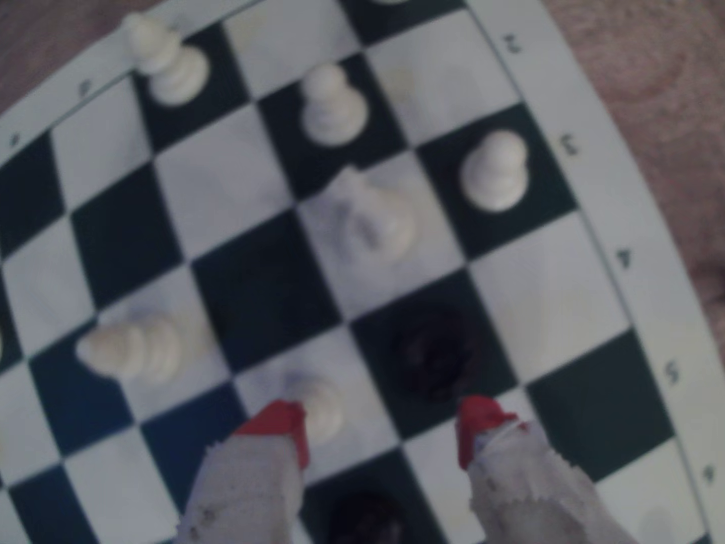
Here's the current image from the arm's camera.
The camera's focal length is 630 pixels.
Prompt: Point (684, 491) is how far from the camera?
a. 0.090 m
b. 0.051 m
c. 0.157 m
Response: c. 0.157 m

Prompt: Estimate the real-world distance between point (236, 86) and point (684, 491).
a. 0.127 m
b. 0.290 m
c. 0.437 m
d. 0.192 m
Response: d. 0.192 m

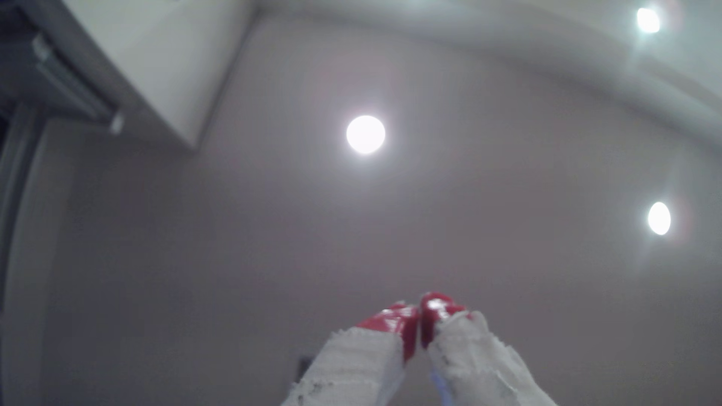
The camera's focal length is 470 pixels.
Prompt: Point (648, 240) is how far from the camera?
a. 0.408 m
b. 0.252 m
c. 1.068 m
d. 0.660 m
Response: c. 1.068 m

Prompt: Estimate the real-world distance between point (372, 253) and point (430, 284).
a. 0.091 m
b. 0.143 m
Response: b. 0.143 m

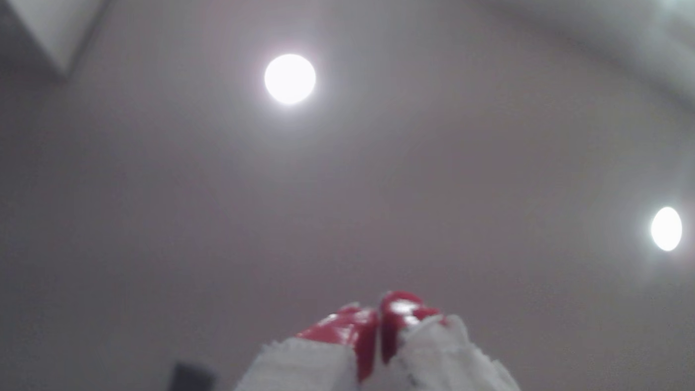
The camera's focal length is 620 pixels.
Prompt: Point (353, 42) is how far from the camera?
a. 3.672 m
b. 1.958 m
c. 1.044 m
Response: c. 1.044 m

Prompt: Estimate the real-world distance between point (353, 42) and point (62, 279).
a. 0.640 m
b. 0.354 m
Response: a. 0.640 m

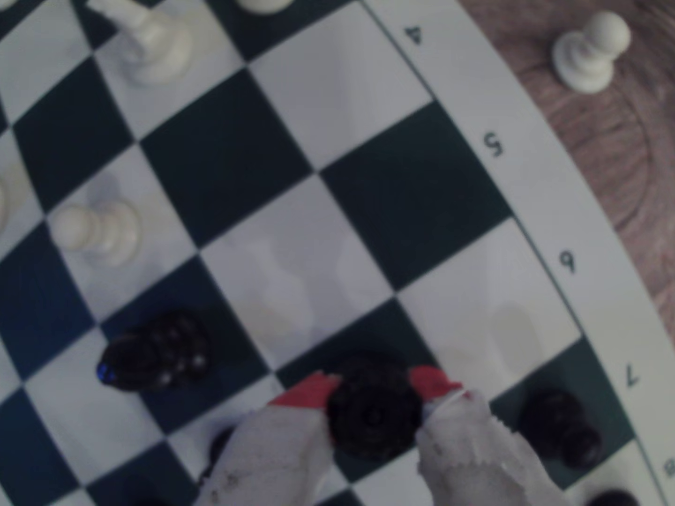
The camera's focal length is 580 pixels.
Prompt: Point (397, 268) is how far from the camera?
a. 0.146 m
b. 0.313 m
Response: a. 0.146 m

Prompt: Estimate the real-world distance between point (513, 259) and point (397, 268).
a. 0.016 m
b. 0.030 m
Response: b. 0.030 m

